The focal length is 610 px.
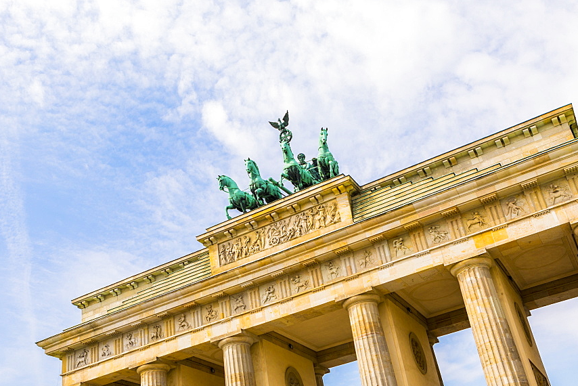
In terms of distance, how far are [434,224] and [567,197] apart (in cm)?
414

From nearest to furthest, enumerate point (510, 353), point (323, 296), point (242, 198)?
1. point (510, 353)
2. point (323, 296)
3. point (242, 198)

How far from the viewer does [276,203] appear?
79.3 ft

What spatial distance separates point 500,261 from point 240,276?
9.35m

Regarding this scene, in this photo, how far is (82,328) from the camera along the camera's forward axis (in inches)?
1005

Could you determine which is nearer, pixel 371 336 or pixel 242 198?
pixel 371 336

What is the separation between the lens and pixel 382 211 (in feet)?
72.5

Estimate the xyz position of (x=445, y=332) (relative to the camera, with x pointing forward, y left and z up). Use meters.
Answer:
(25.42, -6.60, -5.89)

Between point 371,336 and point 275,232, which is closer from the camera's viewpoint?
point 371,336

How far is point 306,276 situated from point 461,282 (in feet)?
18.1

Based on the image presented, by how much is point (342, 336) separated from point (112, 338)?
966 centimetres

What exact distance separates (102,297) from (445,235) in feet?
54.0

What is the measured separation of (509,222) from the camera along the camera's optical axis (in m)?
19.0

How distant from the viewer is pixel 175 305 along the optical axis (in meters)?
23.6

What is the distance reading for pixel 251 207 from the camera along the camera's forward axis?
26.4m

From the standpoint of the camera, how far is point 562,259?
22139 mm

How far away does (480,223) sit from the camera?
19.5 m

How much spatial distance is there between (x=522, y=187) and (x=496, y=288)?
3411 millimetres

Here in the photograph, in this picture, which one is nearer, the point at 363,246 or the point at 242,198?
the point at 363,246

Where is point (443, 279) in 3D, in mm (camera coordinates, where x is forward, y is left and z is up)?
(21345, -5460, -3047)

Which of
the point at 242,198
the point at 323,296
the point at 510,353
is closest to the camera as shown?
the point at 510,353

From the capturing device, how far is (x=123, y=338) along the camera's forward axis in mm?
24873

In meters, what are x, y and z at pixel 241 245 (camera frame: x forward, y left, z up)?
(24.50, 1.89, -2.11)
